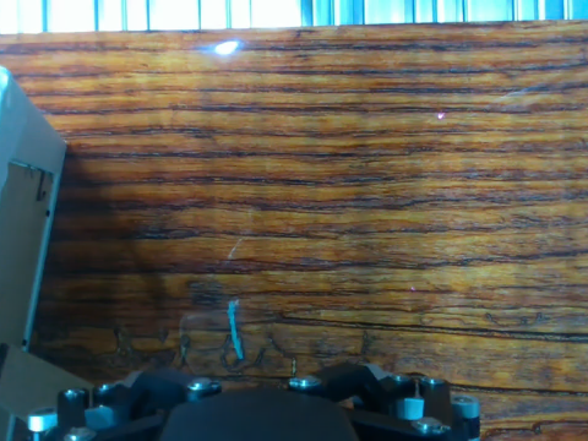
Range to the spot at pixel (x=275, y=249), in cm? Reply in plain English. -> From the lens, the spot at pixel (x=275, y=249) is about 42.1 cm away.
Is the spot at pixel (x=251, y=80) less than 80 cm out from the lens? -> yes
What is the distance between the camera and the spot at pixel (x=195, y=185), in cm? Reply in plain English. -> The spot at pixel (x=195, y=185) lies at roughly 41.7 cm from the camera.
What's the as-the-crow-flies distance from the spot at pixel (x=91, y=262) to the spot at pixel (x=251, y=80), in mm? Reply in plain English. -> The distance of the spot at pixel (x=91, y=262) from the spot at pixel (x=251, y=80) is about 184 mm.
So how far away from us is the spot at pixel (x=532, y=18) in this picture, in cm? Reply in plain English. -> Along the camera's viewing axis, the spot at pixel (x=532, y=18) is 43.5 cm out.
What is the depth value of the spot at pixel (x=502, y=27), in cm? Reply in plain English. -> The spot at pixel (x=502, y=27) sits 43.3 cm from the camera.
